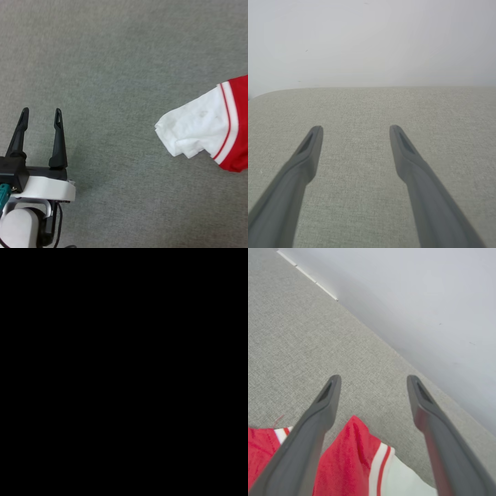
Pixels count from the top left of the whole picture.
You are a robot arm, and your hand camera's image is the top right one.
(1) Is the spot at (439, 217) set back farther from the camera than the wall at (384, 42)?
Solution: No
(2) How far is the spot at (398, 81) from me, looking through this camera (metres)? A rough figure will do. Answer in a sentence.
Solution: Seen from the camera, the spot at (398, 81) lies at a depth of 0.58 m.
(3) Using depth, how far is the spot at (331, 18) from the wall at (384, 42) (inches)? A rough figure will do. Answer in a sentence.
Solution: Between the spot at (331, 18) and the wall at (384, 42), the distance is 7 in.
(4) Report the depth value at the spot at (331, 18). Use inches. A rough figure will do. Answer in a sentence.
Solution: Looking through the camera, the spot at (331, 18) is about 19 in away.
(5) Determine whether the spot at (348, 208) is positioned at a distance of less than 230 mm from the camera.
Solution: Yes
